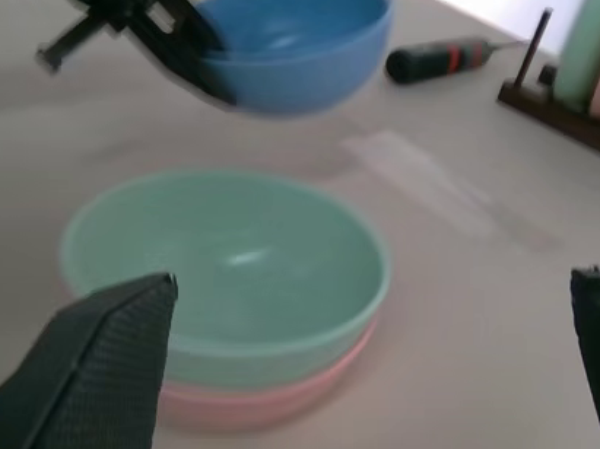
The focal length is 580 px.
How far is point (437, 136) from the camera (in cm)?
50.5
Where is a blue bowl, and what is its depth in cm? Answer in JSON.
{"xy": [282, 25], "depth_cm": 40.2}
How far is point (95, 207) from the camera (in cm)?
24.8
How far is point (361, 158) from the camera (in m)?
0.45
